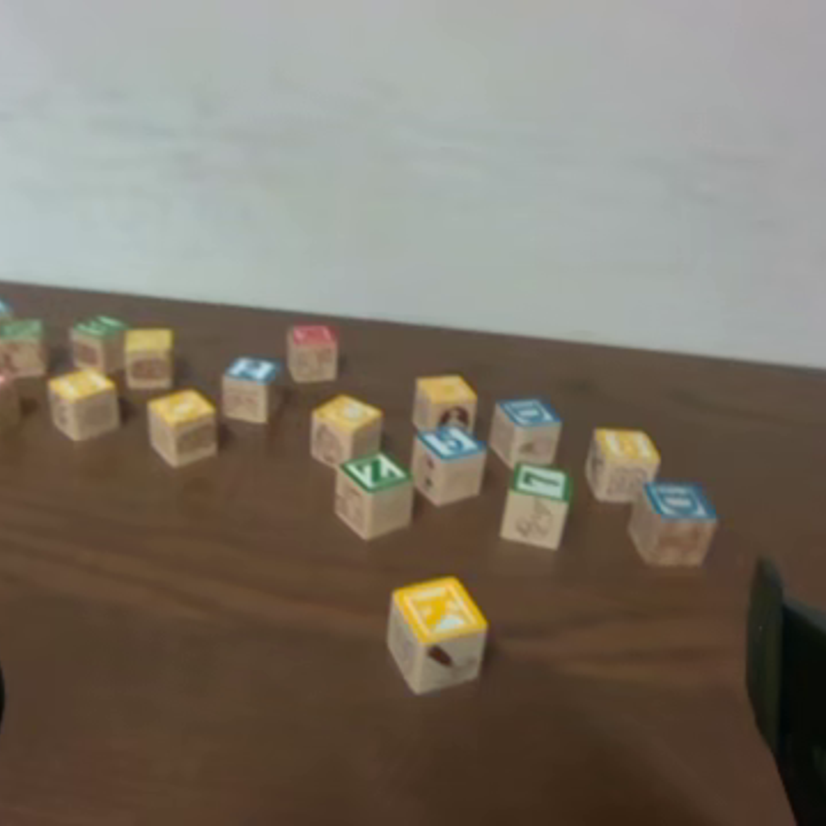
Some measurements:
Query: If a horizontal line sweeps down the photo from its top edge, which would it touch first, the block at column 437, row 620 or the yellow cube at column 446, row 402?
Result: the yellow cube
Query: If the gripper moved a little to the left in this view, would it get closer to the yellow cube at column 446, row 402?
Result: no
